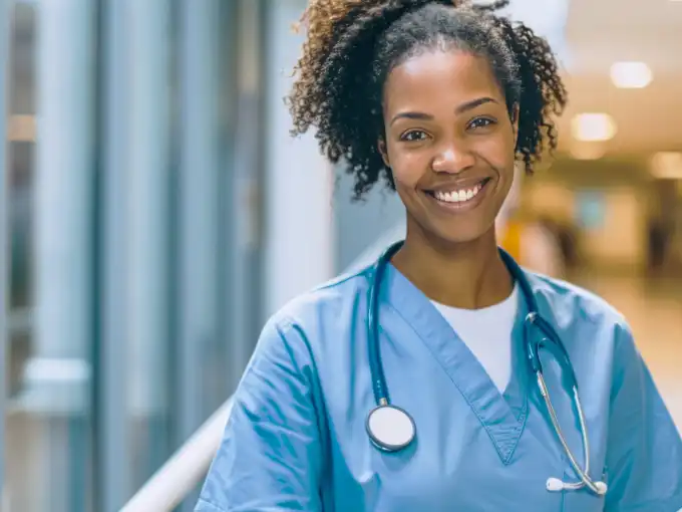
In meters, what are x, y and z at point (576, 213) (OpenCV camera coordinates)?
(4.31, -0.78, 15.02)

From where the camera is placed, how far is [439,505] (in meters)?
0.68

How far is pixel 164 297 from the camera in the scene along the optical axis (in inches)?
95.6

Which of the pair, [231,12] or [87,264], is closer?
[87,264]

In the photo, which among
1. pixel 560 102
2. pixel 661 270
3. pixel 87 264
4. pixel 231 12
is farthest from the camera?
pixel 661 270

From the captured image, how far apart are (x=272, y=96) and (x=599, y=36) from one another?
1812mm

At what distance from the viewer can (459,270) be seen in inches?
31.4

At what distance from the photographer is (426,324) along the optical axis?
2.61ft

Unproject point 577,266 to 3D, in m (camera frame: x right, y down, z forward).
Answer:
(3.19, 0.14, 11.06)

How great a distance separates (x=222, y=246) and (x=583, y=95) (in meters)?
3.59

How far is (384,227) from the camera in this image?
3.40m

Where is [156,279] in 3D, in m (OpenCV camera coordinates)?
(-0.54, 0.07, 2.40)

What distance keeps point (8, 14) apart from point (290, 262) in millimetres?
1823

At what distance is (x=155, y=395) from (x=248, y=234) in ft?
2.57

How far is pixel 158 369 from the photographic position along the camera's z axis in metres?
2.42

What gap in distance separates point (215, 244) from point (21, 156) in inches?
33.0

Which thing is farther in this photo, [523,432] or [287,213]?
[287,213]

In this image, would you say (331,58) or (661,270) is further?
(661,270)

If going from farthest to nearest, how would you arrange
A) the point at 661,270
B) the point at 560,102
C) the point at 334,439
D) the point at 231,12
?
the point at 661,270, the point at 231,12, the point at 560,102, the point at 334,439

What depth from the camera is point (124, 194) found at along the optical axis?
1.90m

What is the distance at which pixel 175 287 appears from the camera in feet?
8.04

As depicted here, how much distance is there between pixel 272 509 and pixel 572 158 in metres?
11.8

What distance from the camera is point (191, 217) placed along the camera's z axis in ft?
8.02
